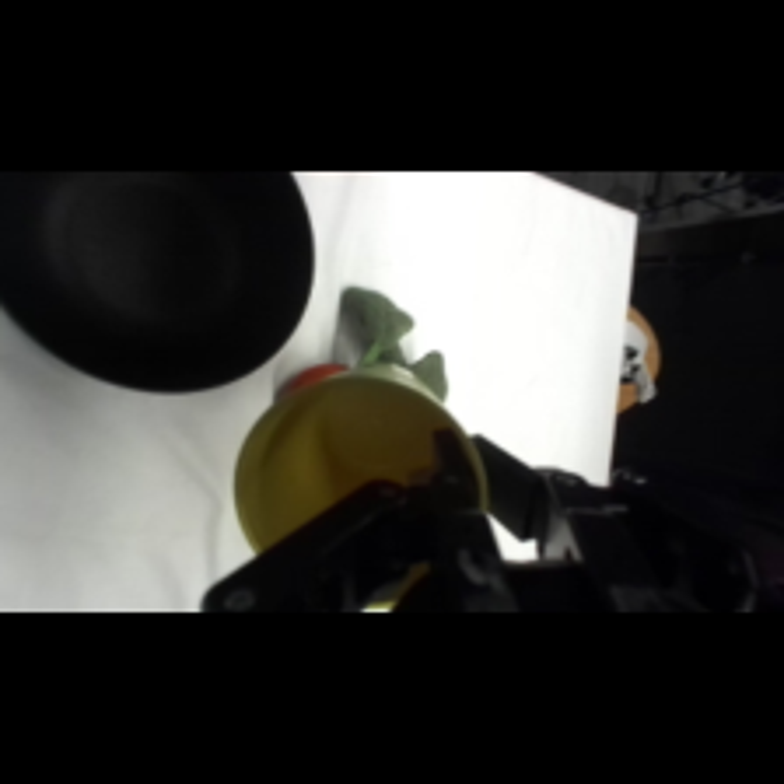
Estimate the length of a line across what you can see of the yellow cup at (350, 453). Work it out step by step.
Actual size ≈ 7.7 cm
Edges: (239, 475), (462, 432)
Size in the image = √((462 − 239)² + (475 − 432)²) = 227 px
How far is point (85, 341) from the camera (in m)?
0.240
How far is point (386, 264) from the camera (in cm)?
39.0
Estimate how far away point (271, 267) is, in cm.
30.0
